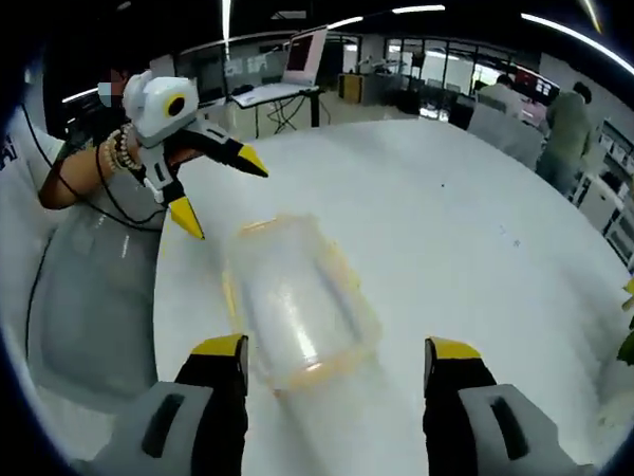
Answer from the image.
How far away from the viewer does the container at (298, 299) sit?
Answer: The depth is 26.3cm.
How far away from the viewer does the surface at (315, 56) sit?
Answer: The depth is 58.7cm.
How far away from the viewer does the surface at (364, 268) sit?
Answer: The depth is 29.1cm.
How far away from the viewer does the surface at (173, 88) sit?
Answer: The depth is 15.4cm.
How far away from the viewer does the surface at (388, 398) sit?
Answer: The depth is 17.1cm.
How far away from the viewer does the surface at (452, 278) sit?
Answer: The depth is 26.5cm.
